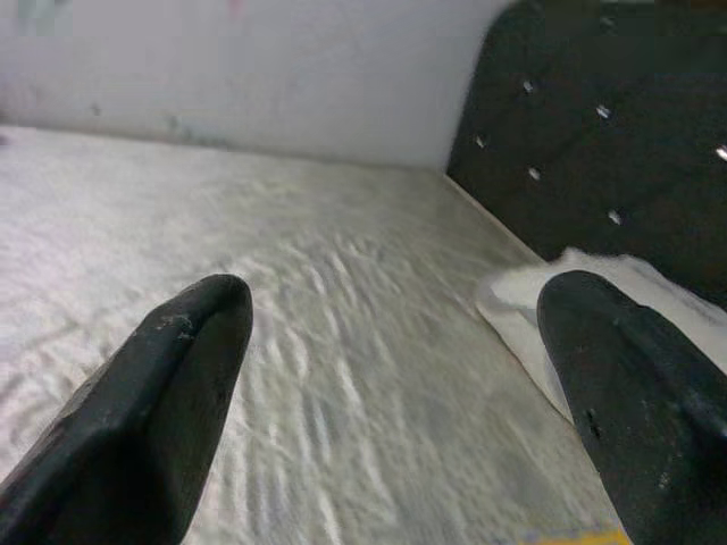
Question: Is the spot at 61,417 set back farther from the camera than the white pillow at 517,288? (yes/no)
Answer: no

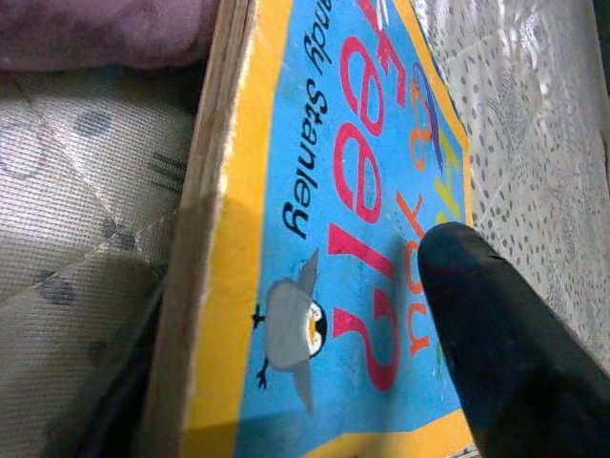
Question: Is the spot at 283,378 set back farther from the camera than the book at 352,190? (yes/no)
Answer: no

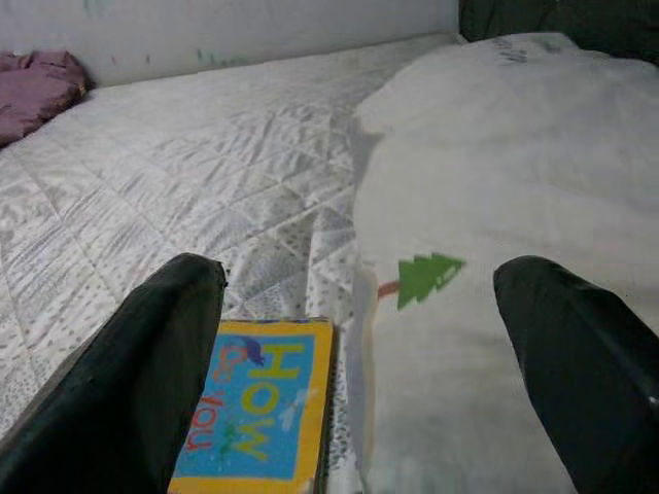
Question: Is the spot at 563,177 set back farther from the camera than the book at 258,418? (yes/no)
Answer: no

